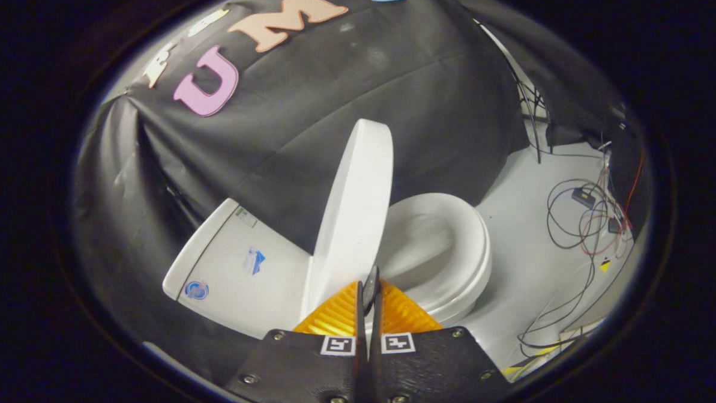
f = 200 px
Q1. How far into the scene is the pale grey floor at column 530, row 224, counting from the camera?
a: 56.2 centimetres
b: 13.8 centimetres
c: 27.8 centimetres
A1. a

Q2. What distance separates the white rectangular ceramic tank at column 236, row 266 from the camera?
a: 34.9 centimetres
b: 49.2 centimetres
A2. a

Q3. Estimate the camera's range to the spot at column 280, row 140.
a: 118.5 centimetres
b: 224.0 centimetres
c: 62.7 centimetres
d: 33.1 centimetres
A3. c

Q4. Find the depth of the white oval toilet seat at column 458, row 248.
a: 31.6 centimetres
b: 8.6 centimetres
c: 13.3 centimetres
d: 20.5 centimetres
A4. a

